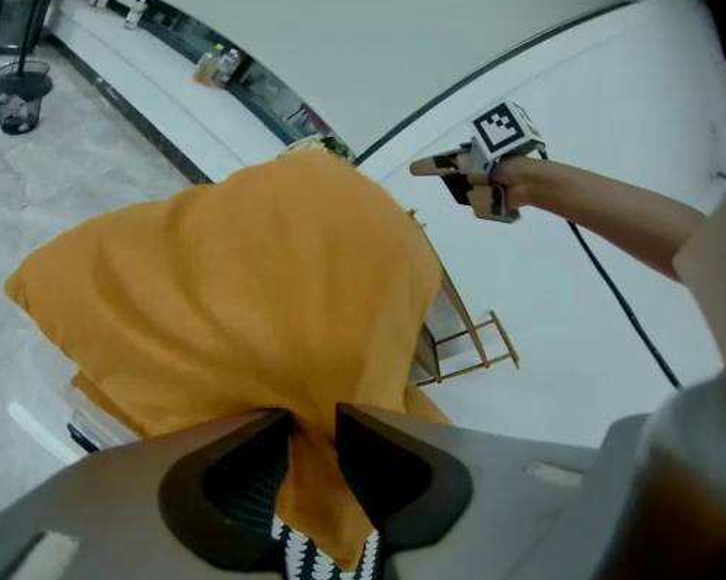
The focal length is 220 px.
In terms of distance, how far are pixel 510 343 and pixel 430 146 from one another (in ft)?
2.825

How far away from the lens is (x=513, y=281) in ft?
3.315

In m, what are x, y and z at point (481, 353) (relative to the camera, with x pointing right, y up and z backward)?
(0.497, -0.252, -0.861)

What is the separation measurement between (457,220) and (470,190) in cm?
60.5

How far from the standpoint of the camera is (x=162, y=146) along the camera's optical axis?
0.719 m

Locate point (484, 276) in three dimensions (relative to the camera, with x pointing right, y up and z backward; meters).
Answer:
(0.579, 0.070, -1.016)

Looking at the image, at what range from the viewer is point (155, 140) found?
69.8 cm

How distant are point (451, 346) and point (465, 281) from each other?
36.1 centimetres

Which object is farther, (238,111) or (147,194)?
(238,111)

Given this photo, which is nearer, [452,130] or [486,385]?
[452,130]

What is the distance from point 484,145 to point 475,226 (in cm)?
71.2

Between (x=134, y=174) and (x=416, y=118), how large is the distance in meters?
1.168

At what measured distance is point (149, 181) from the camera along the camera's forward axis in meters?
0.638

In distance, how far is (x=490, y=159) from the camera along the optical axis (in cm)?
26.1

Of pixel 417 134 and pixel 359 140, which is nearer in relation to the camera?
pixel 417 134

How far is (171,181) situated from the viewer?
2.417 ft

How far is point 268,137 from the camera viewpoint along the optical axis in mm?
924

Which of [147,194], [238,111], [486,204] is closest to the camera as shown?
[486,204]

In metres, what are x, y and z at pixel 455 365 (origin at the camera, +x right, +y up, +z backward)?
(0.510, -0.396, -1.141)

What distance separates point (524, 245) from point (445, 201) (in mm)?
420

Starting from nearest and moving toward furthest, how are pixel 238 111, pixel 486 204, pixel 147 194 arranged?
pixel 486 204, pixel 147 194, pixel 238 111

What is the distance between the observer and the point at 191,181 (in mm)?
834

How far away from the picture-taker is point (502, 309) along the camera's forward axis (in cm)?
110.4
